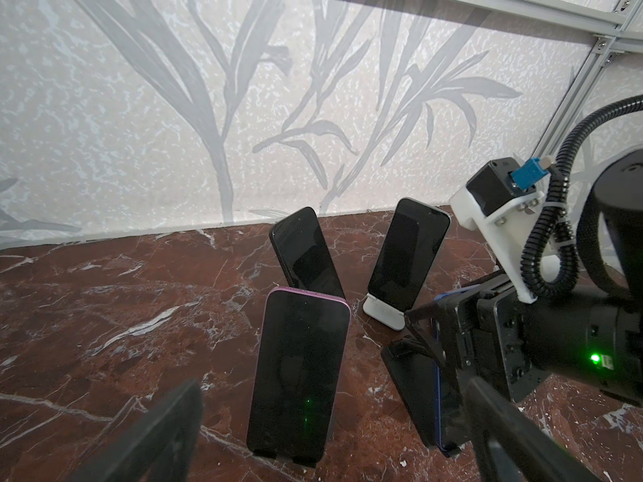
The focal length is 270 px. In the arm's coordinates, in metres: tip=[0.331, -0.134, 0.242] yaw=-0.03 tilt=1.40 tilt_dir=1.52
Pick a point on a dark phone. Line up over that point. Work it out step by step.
Dark phone: at (419, 225)
Going straight down, the gripper lands: below the image
Gap right in the image ≈ 0.126 m
Gap up in the image ≈ 0.250 m
Image right, in the arm's axes = (cos(yaw), sin(yaw)) = (cos(-0.03), sin(-0.03)) = (1.000, -0.030)
Image up, in the arm's axes = (-sin(yaw), cos(yaw)) = (0.030, 1.000)
Move = gap right * image right + gap up * image up = 0.126 * (1.000, -0.030) + 0.250 * (0.030, 1.000) = (0.134, 0.246) m
Target = tip + move = (0.331, -0.134) + (0.134, 0.246) = (0.465, 0.112) m
Length of the move = sqrt(0.134^2 + 0.246^2) = 0.280 m
Lined up before moving (within 0.02 m)? 0.280 >= 0.02, so no
